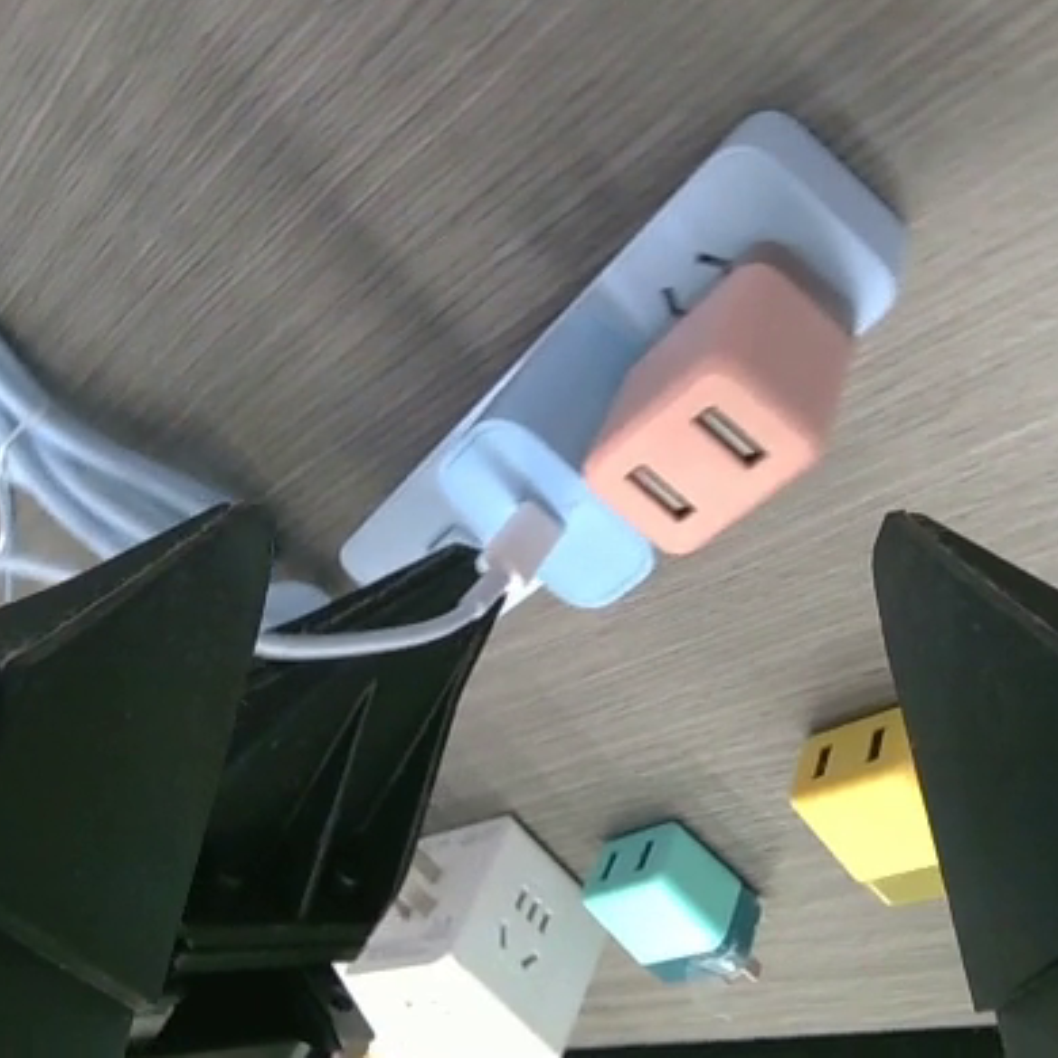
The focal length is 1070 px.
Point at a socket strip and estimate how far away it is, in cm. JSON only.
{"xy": [771, 188], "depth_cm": 19.3}
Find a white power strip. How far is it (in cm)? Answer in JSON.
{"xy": [481, 961], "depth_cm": 34.8}
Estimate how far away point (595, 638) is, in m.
0.317
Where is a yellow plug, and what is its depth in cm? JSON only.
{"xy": [855, 785], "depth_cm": 27.5}
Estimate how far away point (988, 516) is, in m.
0.246
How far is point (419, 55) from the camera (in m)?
0.235
